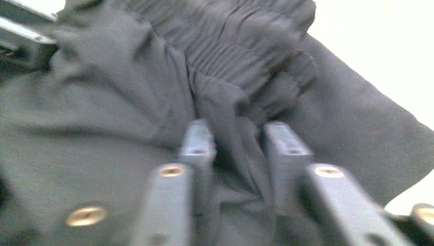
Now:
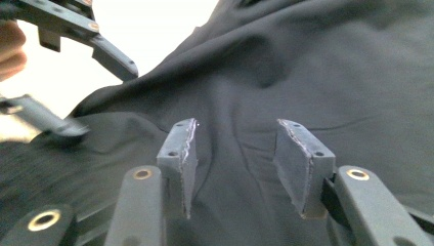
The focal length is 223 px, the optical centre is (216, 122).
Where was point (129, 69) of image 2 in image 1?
moved
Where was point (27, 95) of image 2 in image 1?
moved
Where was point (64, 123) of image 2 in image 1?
moved
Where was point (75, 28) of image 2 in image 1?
moved
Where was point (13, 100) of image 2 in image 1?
moved
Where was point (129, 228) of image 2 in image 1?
on the gripper
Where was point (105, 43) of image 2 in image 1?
moved
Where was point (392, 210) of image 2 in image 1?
on the gripper
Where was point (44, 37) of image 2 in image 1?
moved
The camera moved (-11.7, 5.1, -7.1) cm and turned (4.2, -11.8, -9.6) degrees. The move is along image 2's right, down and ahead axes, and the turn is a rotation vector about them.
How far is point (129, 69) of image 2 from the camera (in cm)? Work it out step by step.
In image 1: it moved, so can't triangulate
Estimated depth ~ 17.3 cm
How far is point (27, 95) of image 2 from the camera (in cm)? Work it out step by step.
In image 1: it moved, so can't triangulate
Estimated depth ~ 13.7 cm
